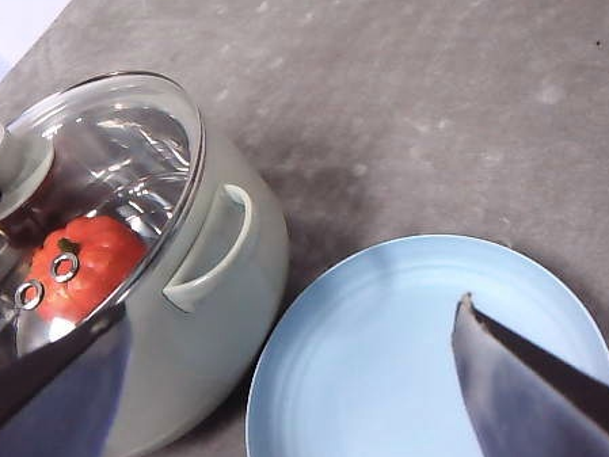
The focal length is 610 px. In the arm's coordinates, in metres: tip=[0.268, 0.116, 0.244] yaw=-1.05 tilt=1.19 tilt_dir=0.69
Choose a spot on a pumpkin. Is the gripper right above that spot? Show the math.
Pumpkin: at (86, 258)
Where the gripper would land: below the image
Error right in the image ≈ -0.189 m
Error up in the image ≈ 0.169 m
Image right, in the arm's axes = (cos(yaw), sin(yaw)) = (cos(-1.05), sin(-1.05)) = (0.498, -0.867)
Image up, in the arm's axes = (-sin(yaw), cos(yaw)) = (0.867, 0.498)
Move = error right × image right + error up × image up = -0.189 × (0.498, -0.867) + 0.169 × (0.867, 0.498) = (0.052, 0.248) m
Target = tip + move = (0.268, 0.116) + (0.052, 0.248) = (0.320, 0.364) m
Length of the move = √(0.052² + 0.248²) = 0.253 m
Lined up (within 0.02 m)? 0.253 ≥ 0.02, so no
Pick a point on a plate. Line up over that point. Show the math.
Plate: at (418, 380)
Where the gripper would land: below the image
Error right in the image ≈ -0.011 m
Error up in the image ≈ 0.102 m
Image right, in the arm's axes = (cos(yaw), sin(yaw)) = (cos(-1.05), sin(-1.05)) = (0.498, -0.867)
Image up, in the arm's axes = (-sin(yaw), cos(yaw)) = (0.867, 0.498)
Move = error right × image right + error up × image up = -0.011 × (0.498, -0.867) + 0.102 × (0.867, 0.498) = (0.083, 0.060) m
Target = tip + move = (0.268, 0.116) + (0.083, 0.060) = (0.351, 0.176) m
Length of the move = √(0.083² + 0.060²) = 0.102 m
Lined up to begin with (within 0.02 m)? 0.102 ≥ 0.02, so no
